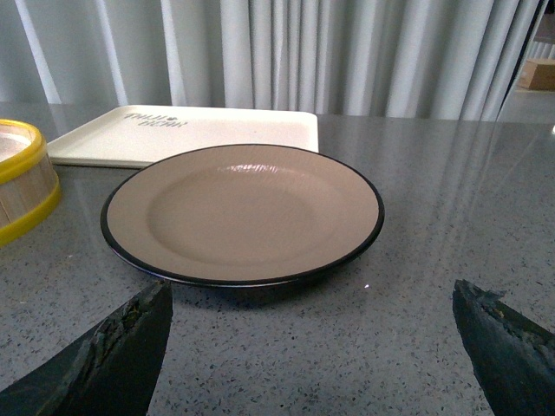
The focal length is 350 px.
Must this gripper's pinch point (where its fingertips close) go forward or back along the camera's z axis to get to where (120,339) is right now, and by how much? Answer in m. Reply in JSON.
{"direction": "back", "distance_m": 0.027}

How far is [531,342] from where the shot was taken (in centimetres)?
7.2

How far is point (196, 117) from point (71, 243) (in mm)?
406

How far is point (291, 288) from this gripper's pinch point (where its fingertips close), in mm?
168

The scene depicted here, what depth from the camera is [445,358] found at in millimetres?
213

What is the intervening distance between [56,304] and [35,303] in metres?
0.016

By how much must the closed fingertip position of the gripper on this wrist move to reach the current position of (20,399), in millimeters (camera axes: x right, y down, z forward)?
(-52, 9, -42)

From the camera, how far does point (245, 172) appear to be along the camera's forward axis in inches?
14.57

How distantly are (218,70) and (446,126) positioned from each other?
465 millimetres

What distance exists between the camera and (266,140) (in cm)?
55.6

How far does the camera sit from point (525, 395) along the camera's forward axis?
7.4 centimetres

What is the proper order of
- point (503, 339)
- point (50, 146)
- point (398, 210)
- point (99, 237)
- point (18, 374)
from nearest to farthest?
point (503, 339) → point (18, 374) → point (99, 237) → point (398, 210) → point (50, 146)

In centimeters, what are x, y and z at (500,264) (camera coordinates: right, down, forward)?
(19.3, 4.6, 29.7)

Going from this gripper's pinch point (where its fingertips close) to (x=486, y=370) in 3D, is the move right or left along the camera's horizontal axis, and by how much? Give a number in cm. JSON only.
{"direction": "right", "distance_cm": 4.4}

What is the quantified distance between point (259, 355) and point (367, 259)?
13.1cm

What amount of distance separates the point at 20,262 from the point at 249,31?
540 mm

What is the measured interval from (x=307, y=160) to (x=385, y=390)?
231 mm

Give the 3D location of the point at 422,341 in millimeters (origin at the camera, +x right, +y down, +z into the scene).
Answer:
(95, 85, 224)

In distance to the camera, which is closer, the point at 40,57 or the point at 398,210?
the point at 398,210

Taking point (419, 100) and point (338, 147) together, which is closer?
point (338, 147)

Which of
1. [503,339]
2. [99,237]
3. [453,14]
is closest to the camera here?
[503,339]

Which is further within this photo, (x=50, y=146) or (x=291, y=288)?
(x=50, y=146)

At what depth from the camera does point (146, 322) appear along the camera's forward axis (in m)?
0.084

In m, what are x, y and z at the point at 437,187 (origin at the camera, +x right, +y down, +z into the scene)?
(0.197, -0.031, 0.425)

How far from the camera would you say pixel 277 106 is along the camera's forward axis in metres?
0.706

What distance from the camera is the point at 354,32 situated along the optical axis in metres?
0.643

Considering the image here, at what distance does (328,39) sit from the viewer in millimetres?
633
